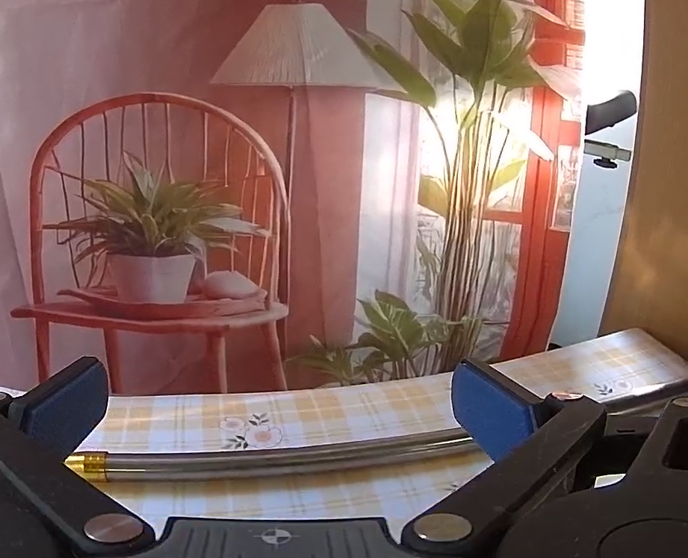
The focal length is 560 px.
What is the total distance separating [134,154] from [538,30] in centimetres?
67.1

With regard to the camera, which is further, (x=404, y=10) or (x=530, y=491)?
(x=404, y=10)

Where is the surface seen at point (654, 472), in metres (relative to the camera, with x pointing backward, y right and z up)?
(-0.071, 0.047, -0.030)

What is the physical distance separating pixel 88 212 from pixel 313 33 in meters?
0.443

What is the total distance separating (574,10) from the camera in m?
0.792

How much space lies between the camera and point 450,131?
0.844 meters

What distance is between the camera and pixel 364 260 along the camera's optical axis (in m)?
0.917

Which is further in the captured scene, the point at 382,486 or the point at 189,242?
the point at 189,242

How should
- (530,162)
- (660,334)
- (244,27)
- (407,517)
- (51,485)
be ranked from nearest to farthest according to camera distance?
(51,485) < (407,517) < (244,27) < (660,334) < (530,162)

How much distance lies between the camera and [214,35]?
2.392 feet

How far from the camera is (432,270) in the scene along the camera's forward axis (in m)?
0.937

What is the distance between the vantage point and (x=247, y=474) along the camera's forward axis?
1.623 ft

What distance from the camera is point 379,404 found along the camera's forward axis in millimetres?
634

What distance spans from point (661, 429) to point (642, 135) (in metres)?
0.793

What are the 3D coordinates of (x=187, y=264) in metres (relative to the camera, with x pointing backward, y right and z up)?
(-0.868, -0.248, 0.022)

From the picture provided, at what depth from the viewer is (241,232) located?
0.861 meters

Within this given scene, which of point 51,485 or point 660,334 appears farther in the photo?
point 660,334

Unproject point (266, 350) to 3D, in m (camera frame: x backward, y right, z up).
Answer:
(-0.952, -0.132, -0.125)

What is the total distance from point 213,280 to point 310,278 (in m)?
0.159

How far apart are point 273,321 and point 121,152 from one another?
1.220 feet

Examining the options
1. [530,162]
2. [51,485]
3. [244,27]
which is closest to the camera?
[51,485]

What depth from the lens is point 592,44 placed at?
82.0 cm

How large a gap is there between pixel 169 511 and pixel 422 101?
66.3 cm
